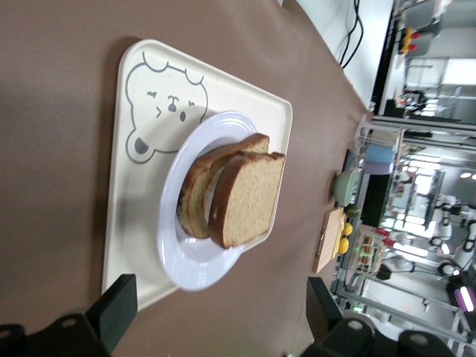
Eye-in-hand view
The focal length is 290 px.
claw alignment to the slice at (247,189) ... right 0.018 m / up 0.040 m
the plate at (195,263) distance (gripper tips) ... 0.199 m
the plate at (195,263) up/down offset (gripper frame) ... down 0.055 m
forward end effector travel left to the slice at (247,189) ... 0.159 m
